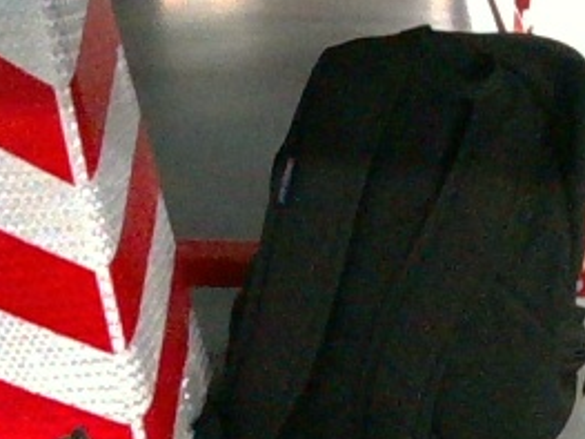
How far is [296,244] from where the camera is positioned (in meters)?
0.705

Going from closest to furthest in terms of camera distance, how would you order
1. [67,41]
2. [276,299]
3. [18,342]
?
1. [67,41]
2. [18,342]
3. [276,299]

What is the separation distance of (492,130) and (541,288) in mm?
133

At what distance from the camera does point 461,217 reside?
687 millimetres

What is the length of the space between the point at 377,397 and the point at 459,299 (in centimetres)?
10.3

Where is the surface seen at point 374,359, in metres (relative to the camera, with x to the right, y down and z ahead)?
(0.065, 0.114, 0.712)

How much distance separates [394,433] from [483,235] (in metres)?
0.171

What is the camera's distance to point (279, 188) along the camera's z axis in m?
0.704

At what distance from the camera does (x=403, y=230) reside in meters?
0.697

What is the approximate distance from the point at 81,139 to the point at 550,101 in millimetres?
370

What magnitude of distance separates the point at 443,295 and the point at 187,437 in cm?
25.8

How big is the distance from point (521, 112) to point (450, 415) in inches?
9.81

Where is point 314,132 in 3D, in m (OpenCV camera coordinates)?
(0.017, -0.068, 0.702)

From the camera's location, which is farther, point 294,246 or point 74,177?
point 294,246

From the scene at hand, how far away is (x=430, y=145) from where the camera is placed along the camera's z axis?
27.30 inches

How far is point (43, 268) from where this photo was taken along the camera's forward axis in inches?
24.74

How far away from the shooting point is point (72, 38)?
59.4cm

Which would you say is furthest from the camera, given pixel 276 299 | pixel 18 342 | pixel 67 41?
pixel 276 299

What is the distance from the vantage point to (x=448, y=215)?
687 millimetres

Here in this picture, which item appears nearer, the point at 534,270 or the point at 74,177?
the point at 74,177

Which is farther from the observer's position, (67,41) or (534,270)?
(534,270)

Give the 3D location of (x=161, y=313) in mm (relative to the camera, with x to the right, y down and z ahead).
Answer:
(-109, 78, 739)

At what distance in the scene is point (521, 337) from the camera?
0.703 m
